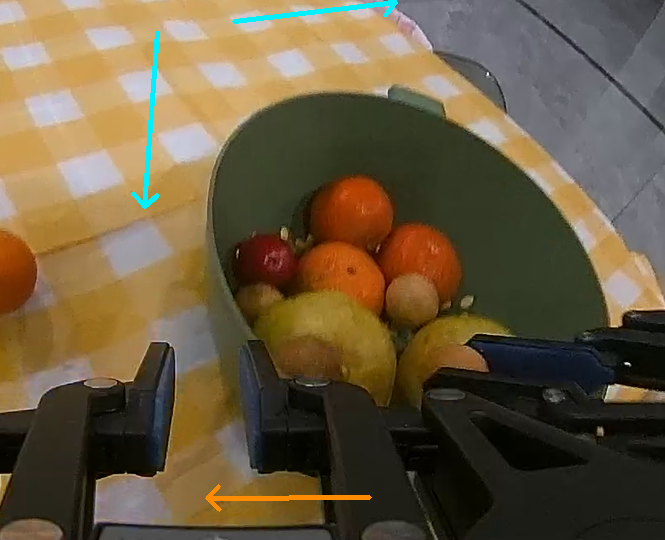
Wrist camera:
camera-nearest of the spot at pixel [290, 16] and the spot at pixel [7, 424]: The spot at pixel [7, 424].
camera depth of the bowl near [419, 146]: 32.9 cm.
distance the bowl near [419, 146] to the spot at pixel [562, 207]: 19.4 cm.
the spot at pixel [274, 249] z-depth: 29.2 cm.
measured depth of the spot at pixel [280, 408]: 11.1 cm.
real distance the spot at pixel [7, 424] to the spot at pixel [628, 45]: 265.2 cm.
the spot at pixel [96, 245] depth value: 28.6 cm.
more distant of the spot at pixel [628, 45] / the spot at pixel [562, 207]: The spot at pixel [628, 45].
